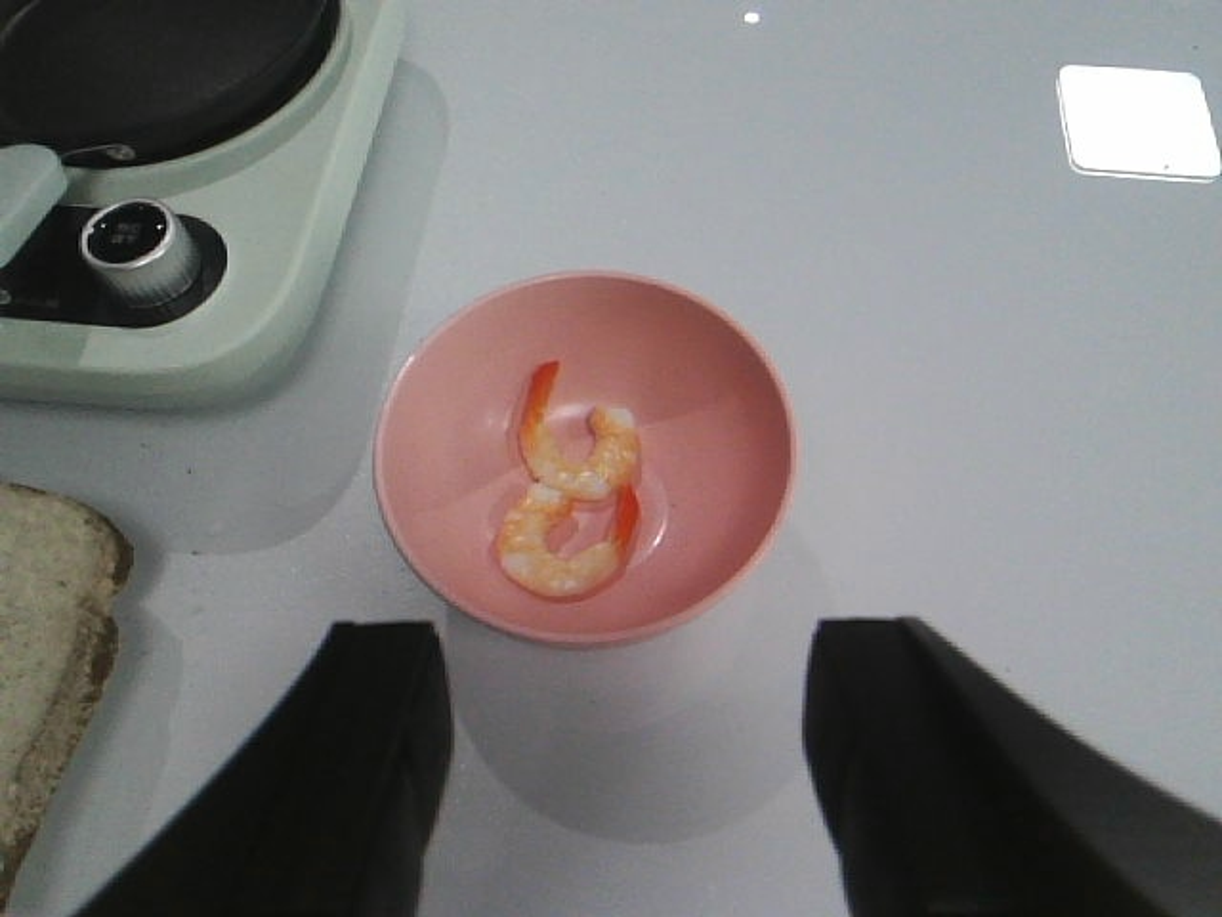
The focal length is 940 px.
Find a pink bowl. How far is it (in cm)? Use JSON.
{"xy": [638, 344], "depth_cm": 34.8}
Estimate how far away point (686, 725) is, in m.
0.317
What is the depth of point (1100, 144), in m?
0.445
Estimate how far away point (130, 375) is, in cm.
32.2
